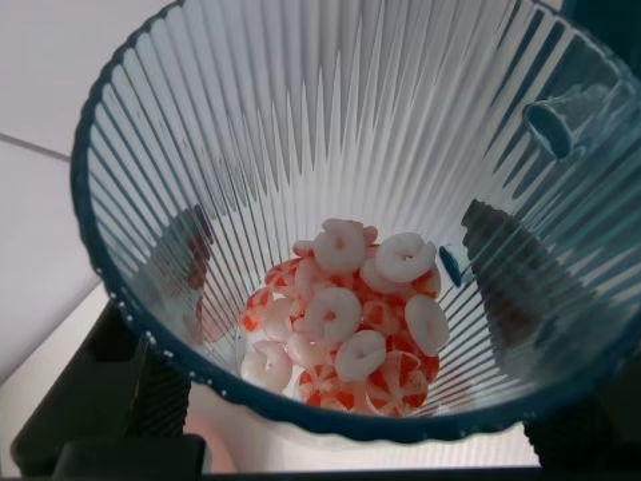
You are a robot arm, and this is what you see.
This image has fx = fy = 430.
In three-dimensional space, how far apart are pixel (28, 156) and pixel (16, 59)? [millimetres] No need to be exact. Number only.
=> 81
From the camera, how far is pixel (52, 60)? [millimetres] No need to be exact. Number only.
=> 270
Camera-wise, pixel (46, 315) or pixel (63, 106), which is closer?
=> pixel (63, 106)
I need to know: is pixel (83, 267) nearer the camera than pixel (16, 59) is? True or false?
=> false
